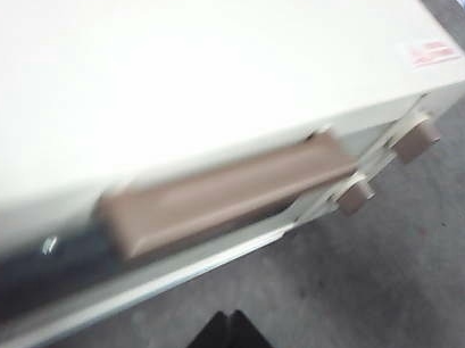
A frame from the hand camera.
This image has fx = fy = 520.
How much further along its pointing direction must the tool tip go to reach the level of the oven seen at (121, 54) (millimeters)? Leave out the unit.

125

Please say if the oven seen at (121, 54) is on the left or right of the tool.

left

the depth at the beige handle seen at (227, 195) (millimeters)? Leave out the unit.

223

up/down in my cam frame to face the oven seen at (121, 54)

up

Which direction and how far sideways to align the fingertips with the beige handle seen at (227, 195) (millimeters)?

2 to the left

